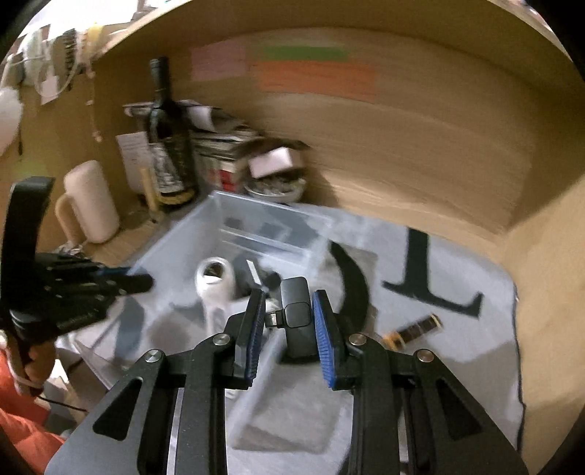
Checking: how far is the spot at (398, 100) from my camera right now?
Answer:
I'd say 27.0 cm.
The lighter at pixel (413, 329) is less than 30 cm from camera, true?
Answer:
Yes.
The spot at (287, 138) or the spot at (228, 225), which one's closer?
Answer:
Going with the spot at (228, 225).
